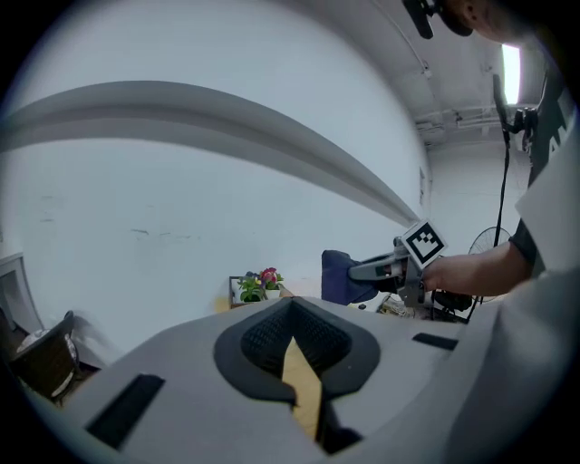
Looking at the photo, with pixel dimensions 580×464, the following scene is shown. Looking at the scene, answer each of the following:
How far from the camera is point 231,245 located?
53.8 cm

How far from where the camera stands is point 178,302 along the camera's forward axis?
436 millimetres

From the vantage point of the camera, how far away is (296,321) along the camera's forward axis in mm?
95

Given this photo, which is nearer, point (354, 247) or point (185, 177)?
point (185, 177)

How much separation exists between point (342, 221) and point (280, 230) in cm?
43.9

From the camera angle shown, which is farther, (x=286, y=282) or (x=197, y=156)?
(x=286, y=282)

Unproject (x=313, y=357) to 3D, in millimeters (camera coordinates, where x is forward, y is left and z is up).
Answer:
(76, -16, -90)

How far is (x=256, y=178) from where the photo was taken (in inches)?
21.77

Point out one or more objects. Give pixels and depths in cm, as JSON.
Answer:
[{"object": "planter", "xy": [256, 285], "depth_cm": 44.5}]

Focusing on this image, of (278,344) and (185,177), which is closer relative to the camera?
(278,344)

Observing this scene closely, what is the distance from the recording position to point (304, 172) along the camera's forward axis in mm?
667

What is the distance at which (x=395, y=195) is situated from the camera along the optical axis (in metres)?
0.95

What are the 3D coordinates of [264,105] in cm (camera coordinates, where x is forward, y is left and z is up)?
(36.3, 9.0, 43.0)

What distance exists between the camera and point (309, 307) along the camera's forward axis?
0.09 meters

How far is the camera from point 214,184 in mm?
474

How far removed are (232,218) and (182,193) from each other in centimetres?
21.6

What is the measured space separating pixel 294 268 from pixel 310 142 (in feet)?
2.06

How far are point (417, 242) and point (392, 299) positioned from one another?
74.07 inches
